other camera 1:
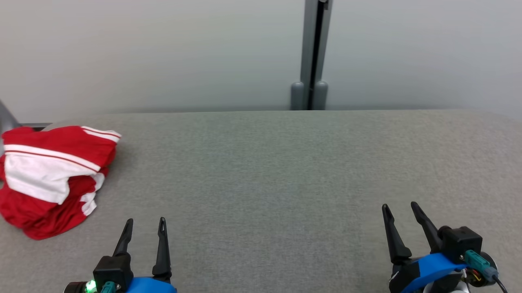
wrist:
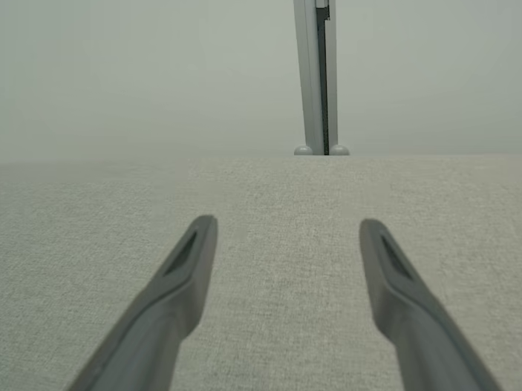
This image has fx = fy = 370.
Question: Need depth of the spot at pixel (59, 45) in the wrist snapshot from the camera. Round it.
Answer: ~75 centimeters

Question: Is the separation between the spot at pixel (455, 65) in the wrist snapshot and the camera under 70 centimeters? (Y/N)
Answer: Y

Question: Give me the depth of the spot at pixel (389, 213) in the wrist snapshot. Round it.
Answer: ~29 centimeters

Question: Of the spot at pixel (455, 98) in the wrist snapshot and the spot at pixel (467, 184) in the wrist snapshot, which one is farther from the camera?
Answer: the spot at pixel (455, 98) in the wrist snapshot

